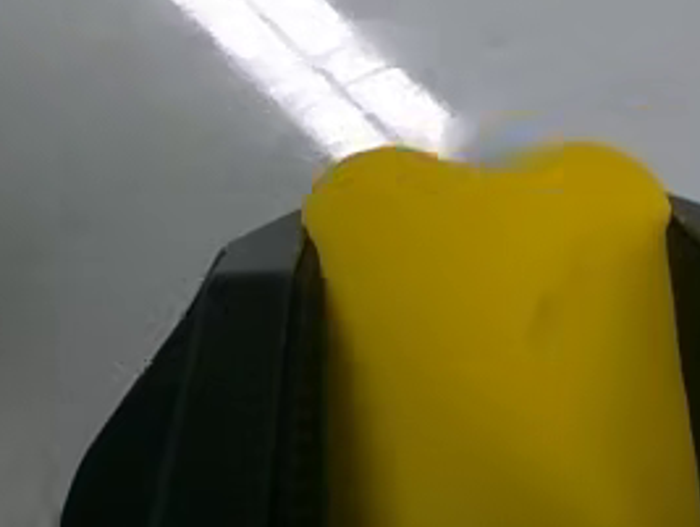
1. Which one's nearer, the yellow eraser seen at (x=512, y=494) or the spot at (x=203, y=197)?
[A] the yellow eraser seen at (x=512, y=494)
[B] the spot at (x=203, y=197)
[A]
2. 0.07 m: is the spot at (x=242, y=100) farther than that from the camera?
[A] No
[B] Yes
[B]
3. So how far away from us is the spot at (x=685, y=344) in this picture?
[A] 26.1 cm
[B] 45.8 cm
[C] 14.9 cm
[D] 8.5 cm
[D]
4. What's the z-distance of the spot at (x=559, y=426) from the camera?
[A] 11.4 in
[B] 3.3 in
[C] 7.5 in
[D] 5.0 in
[B]
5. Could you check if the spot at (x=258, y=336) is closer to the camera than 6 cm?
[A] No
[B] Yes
[A]
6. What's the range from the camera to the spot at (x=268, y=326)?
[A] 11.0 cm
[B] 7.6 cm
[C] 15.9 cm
[B]
